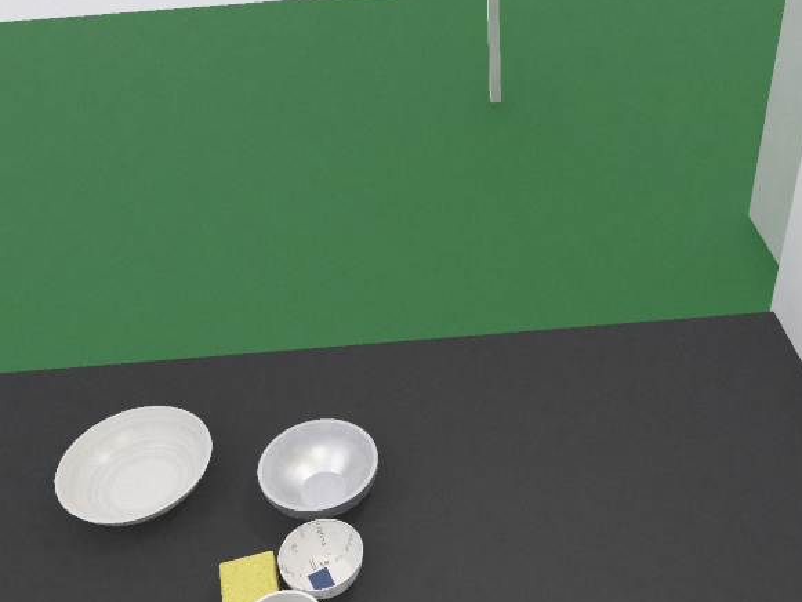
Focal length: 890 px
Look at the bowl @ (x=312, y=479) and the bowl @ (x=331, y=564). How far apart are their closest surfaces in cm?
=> approximately 1.0 cm
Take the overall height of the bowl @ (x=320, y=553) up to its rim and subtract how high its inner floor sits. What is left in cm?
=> approximately 3.9 cm
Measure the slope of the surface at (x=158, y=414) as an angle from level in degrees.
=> approximately 59°
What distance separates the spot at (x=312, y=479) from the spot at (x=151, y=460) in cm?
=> approximately 21.3 cm
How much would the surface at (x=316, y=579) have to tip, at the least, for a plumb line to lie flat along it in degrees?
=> approximately 90°
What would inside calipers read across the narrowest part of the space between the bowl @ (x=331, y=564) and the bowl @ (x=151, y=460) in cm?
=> approximately 14.2 cm
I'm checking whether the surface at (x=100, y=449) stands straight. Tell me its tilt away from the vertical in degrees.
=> approximately 42°
